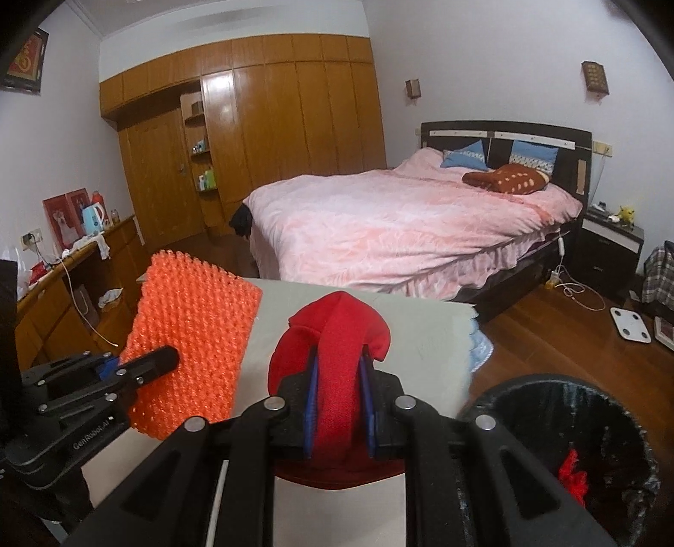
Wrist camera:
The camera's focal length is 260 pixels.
<question>Quick one: depth of point (245, 137)? A rough figure will do.</question>
<answer>about 2.7m</answer>
<question>What is the depth value of point (144, 215)? A rough figure will do.</question>
<answer>about 2.9m</answer>
<question>How far does point (389, 465) sit from point (144, 215)? A rough figure will do.</question>
<answer>about 4.1m</answer>
<question>Which is nearer to the camera, would you say: point (156, 398) or point (477, 123)?</question>
<answer>point (156, 398)</answer>
